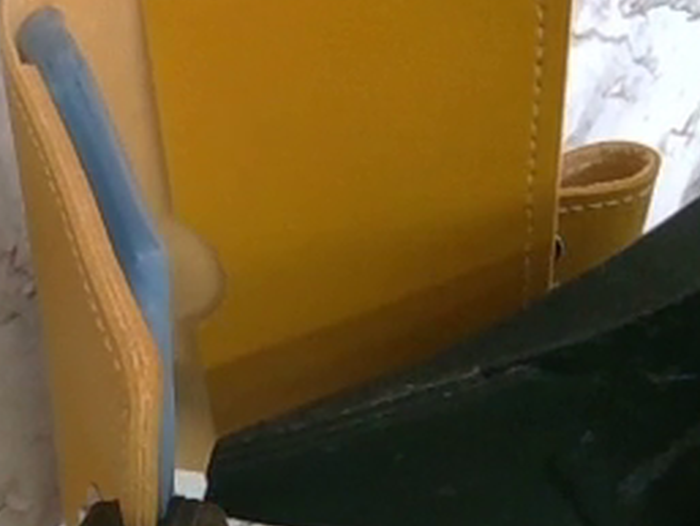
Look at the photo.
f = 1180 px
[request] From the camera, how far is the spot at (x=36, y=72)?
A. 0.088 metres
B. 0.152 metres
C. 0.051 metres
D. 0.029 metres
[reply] B
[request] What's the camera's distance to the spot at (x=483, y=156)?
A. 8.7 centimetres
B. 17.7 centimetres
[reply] B
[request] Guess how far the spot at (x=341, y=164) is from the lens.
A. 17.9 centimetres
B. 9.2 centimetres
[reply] A
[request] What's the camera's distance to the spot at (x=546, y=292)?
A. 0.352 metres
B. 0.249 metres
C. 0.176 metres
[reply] C
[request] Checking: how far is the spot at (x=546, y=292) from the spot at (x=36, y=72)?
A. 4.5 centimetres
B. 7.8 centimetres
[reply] B
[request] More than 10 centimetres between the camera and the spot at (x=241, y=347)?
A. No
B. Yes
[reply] B
